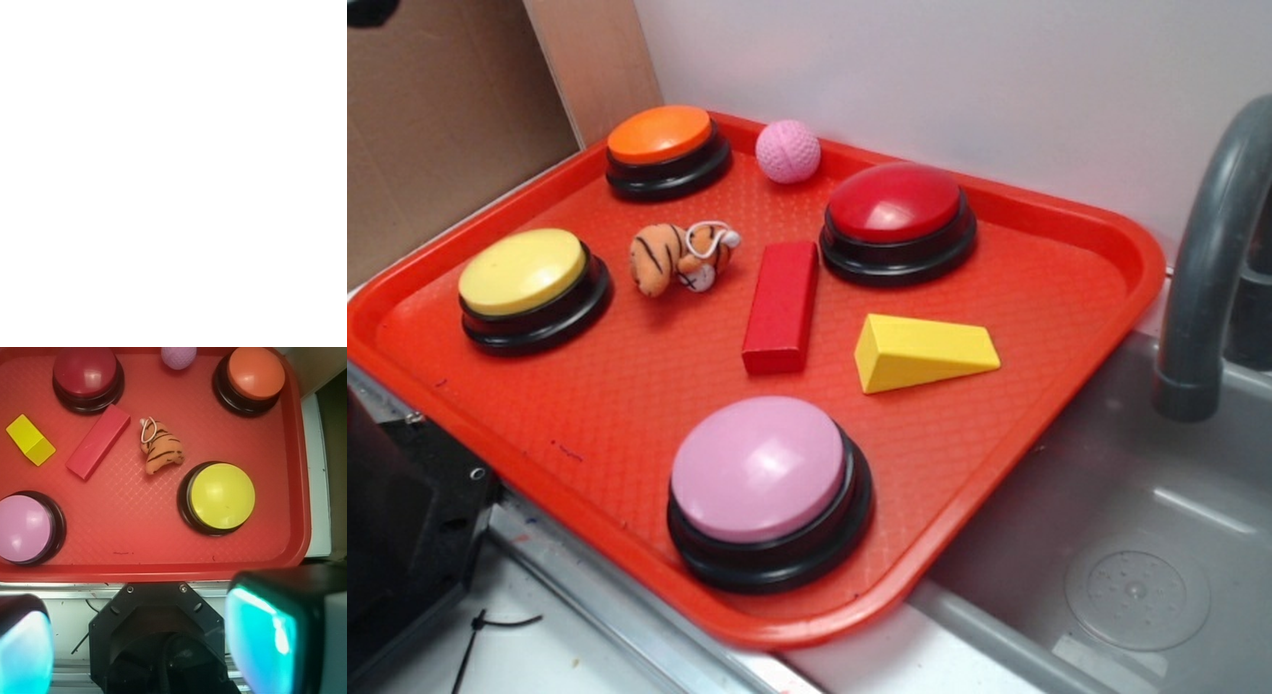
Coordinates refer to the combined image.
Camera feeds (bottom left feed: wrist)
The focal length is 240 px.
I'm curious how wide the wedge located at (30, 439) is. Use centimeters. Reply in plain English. The wedge located at (30, 439) is roughly 2.9cm across.
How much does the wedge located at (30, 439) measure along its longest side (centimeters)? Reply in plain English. The object referred to as the wedge located at (30, 439) is roughly 6.1cm long.
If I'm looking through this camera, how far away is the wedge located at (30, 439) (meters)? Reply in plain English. From where the picture was taken, the wedge located at (30, 439) is about 0.261m away.
